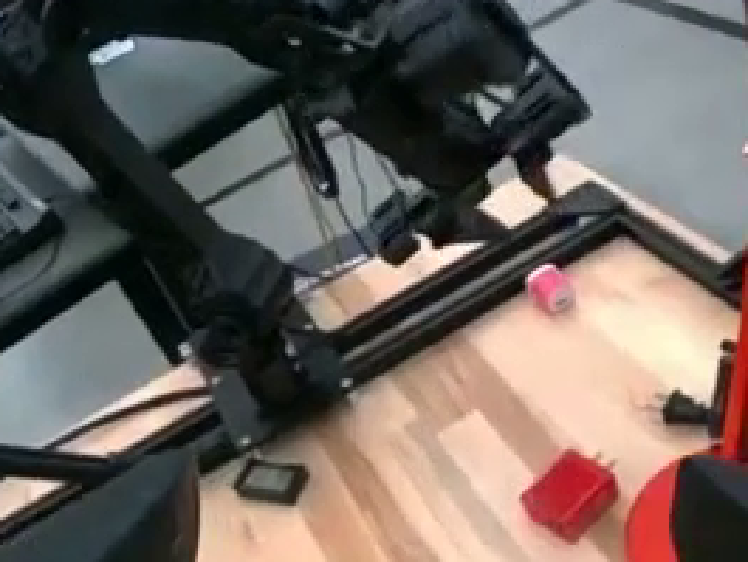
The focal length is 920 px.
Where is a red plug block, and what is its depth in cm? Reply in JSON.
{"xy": [568, 498], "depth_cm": 66.2}
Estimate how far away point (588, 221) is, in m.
0.908
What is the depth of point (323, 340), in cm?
89.8
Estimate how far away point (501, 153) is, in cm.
65.2
